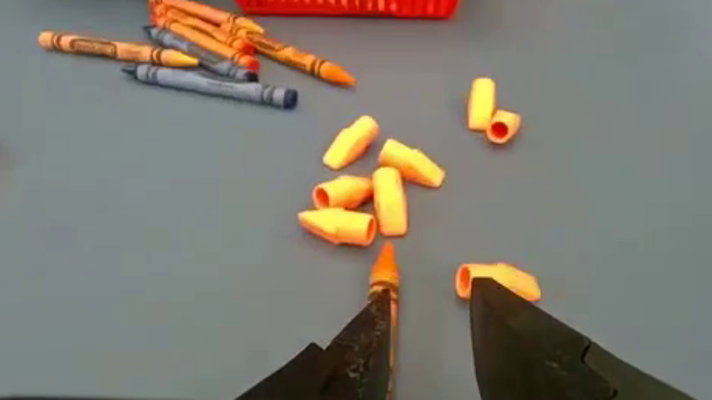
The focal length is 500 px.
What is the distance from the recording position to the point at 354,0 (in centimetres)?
28.0

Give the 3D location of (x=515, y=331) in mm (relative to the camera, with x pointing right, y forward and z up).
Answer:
(25, 76, -20)

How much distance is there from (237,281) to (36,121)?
0.136 m

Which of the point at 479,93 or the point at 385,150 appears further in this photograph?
the point at 479,93

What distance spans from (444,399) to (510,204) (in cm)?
7.7

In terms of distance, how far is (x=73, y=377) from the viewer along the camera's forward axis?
131 millimetres

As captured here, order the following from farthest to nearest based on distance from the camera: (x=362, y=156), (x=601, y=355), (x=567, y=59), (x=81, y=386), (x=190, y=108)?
(x=567, y=59), (x=190, y=108), (x=362, y=156), (x=81, y=386), (x=601, y=355)

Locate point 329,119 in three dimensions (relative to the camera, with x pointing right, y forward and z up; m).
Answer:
(-0.011, 0.215, 0.034)

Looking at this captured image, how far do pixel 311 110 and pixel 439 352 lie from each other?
4.98 inches

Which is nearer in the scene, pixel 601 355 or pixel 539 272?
pixel 601 355

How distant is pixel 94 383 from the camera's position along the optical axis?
12.9 cm

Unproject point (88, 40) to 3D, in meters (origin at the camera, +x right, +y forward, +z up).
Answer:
(-0.137, 0.262, 0.082)

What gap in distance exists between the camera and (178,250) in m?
0.162

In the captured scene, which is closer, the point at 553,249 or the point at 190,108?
the point at 553,249

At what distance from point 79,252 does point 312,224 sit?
2.99 inches

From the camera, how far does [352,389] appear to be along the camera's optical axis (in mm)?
59

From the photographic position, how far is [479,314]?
91mm

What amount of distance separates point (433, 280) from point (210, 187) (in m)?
0.089

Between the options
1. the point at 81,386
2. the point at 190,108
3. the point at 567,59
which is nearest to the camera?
the point at 81,386

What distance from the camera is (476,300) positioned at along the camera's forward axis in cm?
9.4

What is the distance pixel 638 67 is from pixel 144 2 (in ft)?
0.932

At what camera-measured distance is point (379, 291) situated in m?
0.138

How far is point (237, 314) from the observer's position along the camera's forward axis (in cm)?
14.4
